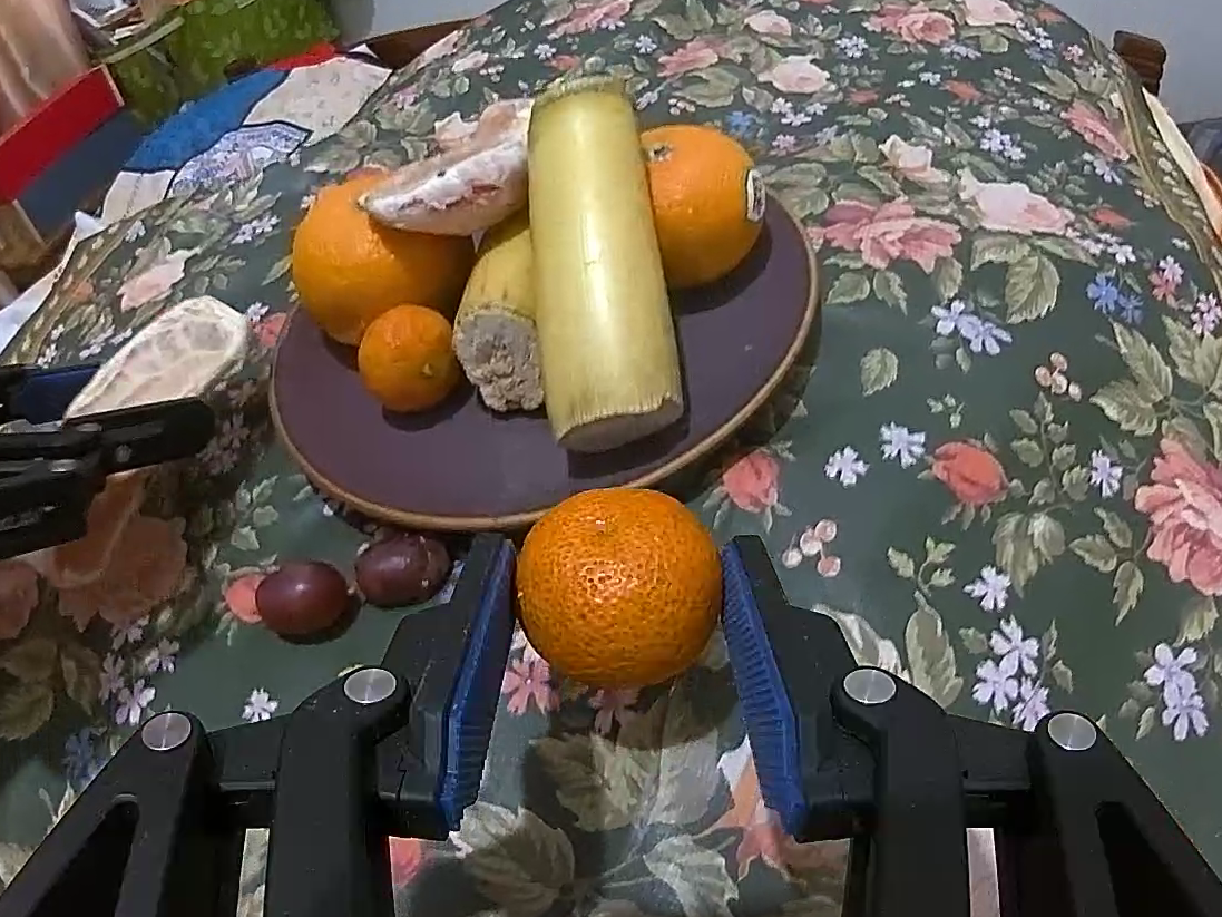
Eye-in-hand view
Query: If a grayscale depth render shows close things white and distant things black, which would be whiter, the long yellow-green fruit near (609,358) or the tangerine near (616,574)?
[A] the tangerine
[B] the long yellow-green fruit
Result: A
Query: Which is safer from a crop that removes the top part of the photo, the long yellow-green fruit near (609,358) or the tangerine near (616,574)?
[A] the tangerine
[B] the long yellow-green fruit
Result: A
